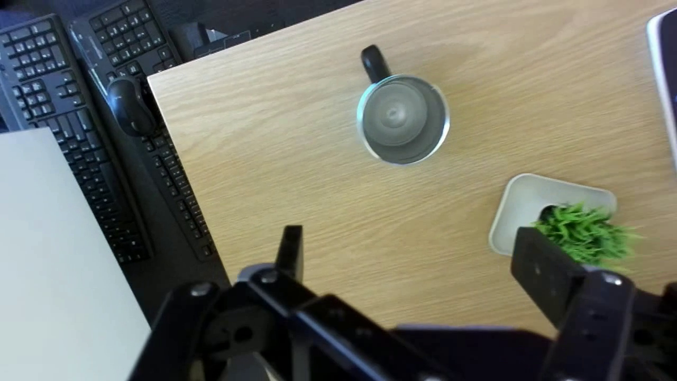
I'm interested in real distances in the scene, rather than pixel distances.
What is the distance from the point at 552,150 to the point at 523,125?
5.1 cm

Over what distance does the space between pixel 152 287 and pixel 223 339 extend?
749 millimetres

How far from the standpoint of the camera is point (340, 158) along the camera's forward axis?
1.685ft

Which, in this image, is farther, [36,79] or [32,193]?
[36,79]

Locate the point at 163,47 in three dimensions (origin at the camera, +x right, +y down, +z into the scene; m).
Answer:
(-0.282, -0.233, 0.621)

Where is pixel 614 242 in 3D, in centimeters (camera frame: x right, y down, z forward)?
(31.7, 5.6, 44.9)

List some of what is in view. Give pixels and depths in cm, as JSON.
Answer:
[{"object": "mouse", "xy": [130, 108], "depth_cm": 61.4}]

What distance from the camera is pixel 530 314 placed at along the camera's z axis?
565 mm

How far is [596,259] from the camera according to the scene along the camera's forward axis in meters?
0.461

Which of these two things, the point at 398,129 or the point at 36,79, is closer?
the point at 398,129

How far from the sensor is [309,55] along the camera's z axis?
1.564ft

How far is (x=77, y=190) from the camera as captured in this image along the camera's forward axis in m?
0.602

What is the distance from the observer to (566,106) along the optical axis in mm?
479

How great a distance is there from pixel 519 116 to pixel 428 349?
0.467 metres

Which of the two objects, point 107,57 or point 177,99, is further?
point 107,57

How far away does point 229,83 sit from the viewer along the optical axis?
492 millimetres

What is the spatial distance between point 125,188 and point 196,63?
332 mm

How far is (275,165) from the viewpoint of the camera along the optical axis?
52.1cm
